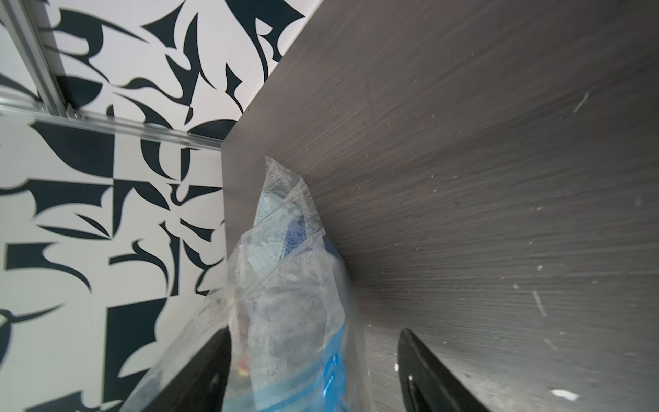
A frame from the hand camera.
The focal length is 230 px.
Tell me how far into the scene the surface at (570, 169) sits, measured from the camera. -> 16.1 centimeters
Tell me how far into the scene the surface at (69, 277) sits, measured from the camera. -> 56.5 centimeters
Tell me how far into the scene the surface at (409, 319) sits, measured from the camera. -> 25.6 centimeters
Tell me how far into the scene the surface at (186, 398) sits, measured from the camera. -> 6.3 centimeters
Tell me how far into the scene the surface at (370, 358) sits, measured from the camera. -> 29.7 centimeters
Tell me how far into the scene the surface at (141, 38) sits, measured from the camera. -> 45.7 centimeters
